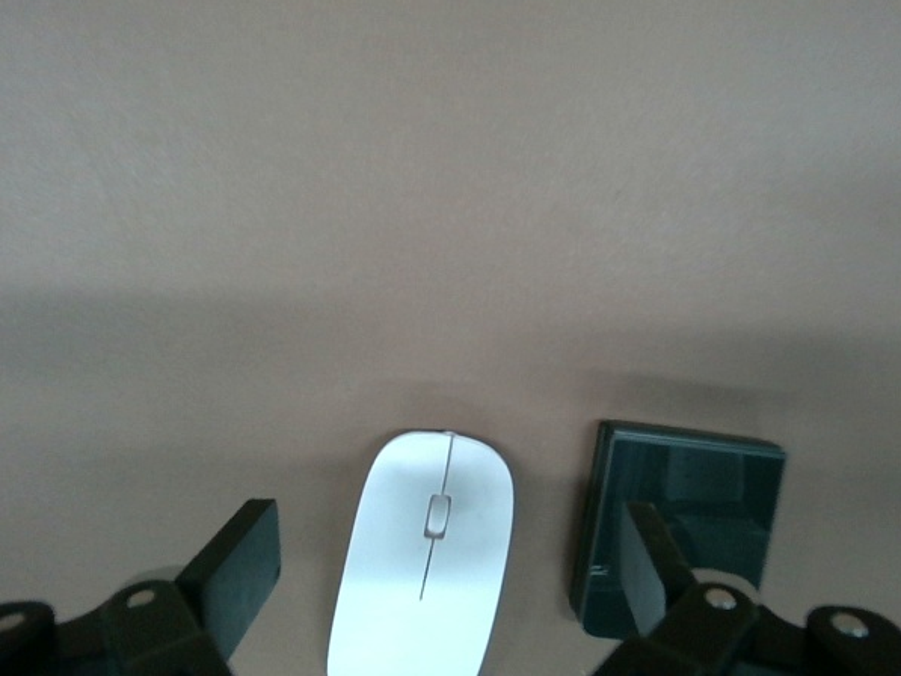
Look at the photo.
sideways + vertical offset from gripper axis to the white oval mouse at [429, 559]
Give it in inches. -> Left by 0.4 inches / down by 0.9 inches
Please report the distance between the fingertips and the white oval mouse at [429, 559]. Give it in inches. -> 1.7 inches
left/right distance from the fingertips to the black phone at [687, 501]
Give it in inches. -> Right by 3.3 inches
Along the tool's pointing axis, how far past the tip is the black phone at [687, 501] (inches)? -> 1.8 inches
